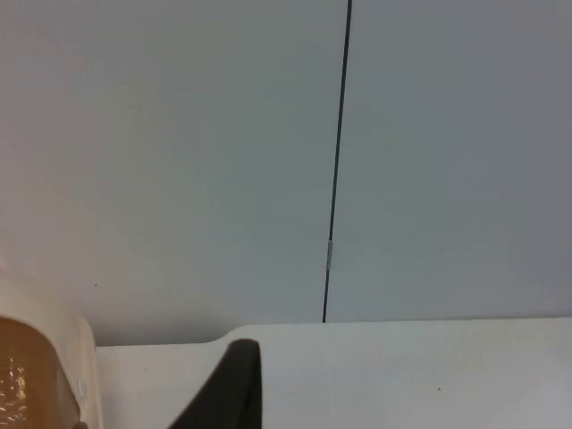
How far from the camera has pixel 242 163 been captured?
1.949 ft

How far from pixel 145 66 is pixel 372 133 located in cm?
24.0

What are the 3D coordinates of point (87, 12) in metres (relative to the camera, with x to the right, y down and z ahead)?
(-0.176, -0.194, 0.490)

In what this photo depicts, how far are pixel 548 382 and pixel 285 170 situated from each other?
0.423 metres

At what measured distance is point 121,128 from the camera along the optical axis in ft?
1.838

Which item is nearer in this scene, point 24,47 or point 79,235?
point 24,47

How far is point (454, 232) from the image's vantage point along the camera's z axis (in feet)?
2.218

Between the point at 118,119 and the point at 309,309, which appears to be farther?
the point at 309,309

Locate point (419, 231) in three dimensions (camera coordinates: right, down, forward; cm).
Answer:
(16.6, 0.1, 67.1)

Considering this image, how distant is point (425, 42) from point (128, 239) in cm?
39.2

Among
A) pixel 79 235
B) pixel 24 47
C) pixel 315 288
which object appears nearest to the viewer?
pixel 24 47

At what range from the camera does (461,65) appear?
54.4 cm

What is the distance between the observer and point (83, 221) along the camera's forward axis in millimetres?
628

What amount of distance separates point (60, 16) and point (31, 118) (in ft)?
0.364

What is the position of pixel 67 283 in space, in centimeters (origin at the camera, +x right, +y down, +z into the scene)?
(-27.1, 6.7, 68.3)

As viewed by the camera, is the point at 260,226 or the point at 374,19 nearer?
the point at 374,19

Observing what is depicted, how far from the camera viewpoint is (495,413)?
64.4 cm

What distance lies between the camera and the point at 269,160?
1.951 feet

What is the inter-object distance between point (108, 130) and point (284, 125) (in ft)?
0.592

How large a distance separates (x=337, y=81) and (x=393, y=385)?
0.372 meters

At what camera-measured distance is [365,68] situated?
1.764ft

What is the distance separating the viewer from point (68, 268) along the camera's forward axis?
668 millimetres

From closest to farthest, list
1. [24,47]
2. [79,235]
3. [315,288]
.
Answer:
[24,47] < [79,235] < [315,288]
